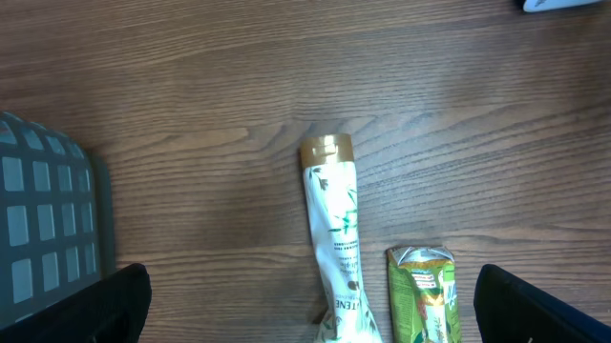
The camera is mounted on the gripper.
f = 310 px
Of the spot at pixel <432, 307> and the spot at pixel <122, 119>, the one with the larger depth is the spot at pixel <122, 119>.
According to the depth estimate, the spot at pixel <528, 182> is 0.298 m from the camera.
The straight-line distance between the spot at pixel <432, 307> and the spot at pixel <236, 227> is 0.194 m.
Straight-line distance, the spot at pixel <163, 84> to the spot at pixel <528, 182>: 0.384 m.
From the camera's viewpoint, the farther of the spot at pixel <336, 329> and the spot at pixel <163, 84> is the spot at pixel <163, 84>.
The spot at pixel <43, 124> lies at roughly 0.338 m from the camera.
